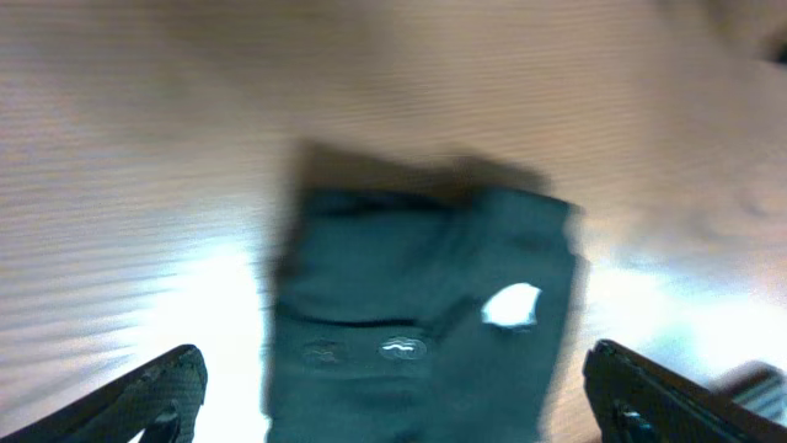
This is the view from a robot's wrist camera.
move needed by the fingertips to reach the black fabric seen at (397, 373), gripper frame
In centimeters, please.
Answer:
0.2 centimetres to the right, 10.7 centimetres down, 9.7 centimetres forward.
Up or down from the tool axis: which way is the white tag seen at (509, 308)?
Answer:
Down.
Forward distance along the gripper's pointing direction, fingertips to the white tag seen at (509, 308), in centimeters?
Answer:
13.2 centimetres.
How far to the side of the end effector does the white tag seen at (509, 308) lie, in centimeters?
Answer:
7.2 centimetres to the right.
